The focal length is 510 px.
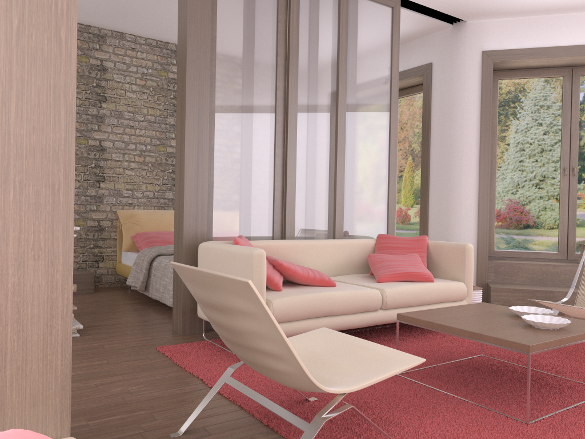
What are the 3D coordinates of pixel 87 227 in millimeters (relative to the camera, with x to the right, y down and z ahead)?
(-2534, 95, 6268)

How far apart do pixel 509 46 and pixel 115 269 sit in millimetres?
5431

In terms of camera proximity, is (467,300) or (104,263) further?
(104,263)

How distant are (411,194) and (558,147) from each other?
187 centimetres

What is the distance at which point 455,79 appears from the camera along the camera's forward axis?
5970mm

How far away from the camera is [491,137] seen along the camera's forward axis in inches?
227

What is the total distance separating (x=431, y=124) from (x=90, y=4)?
4.18 m

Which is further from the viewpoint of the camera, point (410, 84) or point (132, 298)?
point (410, 84)

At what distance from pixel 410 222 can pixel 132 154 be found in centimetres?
382

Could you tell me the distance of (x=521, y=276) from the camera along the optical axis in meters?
5.71

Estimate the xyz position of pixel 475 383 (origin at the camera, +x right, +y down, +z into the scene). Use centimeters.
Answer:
(107, 95, 295)

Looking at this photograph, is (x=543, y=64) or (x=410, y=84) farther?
(x=410, y=84)

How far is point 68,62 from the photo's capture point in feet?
3.22

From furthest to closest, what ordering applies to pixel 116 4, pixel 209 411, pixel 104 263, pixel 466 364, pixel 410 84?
pixel 410 84 → pixel 104 263 → pixel 116 4 → pixel 466 364 → pixel 209 411

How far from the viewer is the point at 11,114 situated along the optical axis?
91 centimetres

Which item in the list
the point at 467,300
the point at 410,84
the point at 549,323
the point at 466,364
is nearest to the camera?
the point at 549,323

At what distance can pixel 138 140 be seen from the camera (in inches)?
260

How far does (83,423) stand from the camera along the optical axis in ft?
7.57

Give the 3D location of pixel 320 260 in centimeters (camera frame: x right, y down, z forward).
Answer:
(24, 36, 442)

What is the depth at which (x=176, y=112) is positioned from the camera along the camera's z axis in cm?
410

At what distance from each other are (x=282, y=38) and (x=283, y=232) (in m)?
1.75

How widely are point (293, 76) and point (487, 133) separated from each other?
99.2 inches

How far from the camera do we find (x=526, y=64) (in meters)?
5.87
